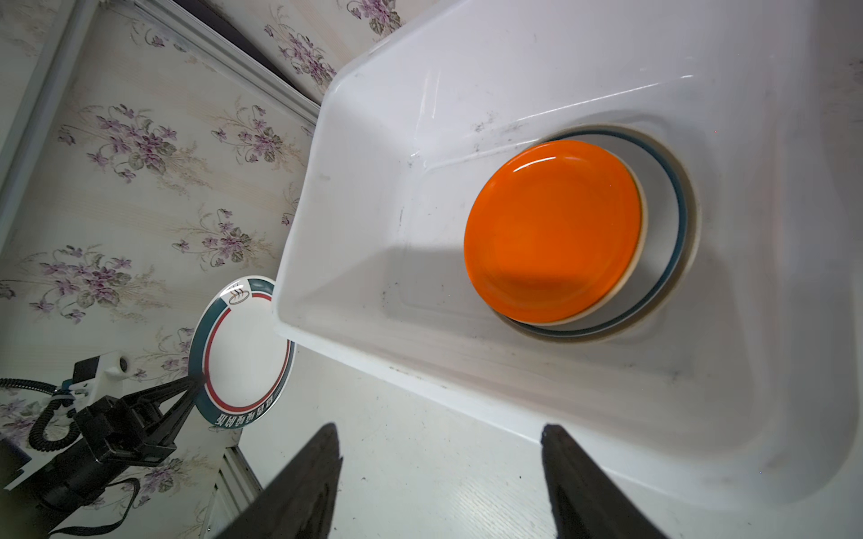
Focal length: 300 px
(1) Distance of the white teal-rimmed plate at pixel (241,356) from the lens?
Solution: The camera is 41.0 centimetres from the white teal-rimmed plate at pixel (241,356).
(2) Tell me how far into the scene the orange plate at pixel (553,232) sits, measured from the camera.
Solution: It's 26.3 centimetres away.
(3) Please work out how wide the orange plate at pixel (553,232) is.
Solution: 15.2 centimetres wide.
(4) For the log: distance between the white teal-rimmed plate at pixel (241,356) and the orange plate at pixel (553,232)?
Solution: approx 41.8 centimetres
